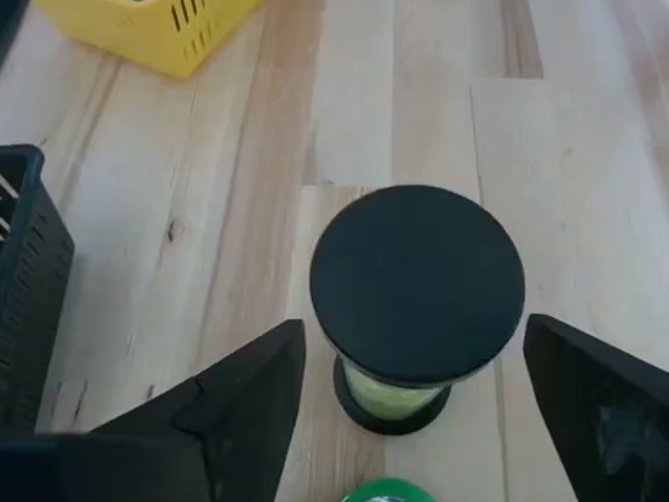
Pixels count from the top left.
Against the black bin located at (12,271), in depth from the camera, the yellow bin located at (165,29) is farther.
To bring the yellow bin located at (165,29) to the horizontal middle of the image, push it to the right.
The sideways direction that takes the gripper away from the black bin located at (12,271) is right.
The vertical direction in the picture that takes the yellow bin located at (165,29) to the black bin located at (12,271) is down.
